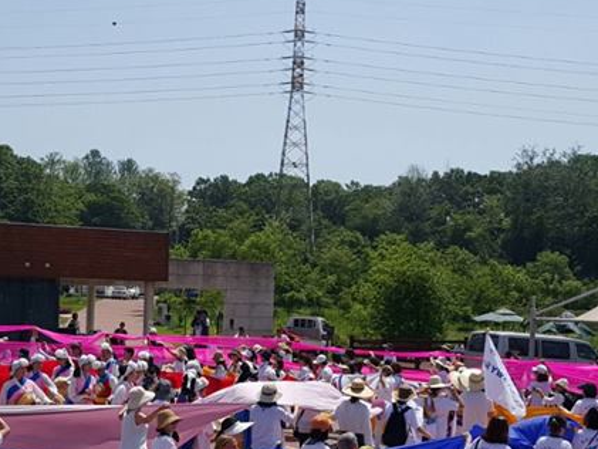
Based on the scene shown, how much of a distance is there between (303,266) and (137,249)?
33036mm

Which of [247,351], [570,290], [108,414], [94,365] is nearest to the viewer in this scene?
[108,414]

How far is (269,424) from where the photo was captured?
14.7 meters

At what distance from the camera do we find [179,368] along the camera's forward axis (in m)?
21.5

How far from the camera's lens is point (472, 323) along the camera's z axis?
59982 mm

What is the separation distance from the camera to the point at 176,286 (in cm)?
4829

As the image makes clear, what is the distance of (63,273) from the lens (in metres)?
39.9

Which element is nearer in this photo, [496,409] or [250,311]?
[496,409]

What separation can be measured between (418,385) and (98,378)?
18.7 feet

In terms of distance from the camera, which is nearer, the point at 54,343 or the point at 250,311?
the point at 54,343

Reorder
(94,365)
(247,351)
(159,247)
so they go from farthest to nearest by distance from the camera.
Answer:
(159,247), (247,351), (94,365)

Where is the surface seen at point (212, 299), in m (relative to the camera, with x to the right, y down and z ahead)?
(-4.10, 3.53, 56.97)

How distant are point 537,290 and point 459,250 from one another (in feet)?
39.0

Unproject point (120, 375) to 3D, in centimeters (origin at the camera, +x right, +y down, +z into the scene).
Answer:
(-294, 249, 1959)

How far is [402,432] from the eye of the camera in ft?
53.4

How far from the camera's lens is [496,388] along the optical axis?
635 inches

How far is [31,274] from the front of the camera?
129ft

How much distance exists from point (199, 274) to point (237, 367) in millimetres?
27103

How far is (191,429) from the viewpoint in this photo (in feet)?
47.0

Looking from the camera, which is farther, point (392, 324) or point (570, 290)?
point (570, 290)

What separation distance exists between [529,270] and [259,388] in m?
63.8

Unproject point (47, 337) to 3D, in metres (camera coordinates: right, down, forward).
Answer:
(-6.35, 2.85, 30.00)

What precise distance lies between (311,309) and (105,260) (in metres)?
28.9
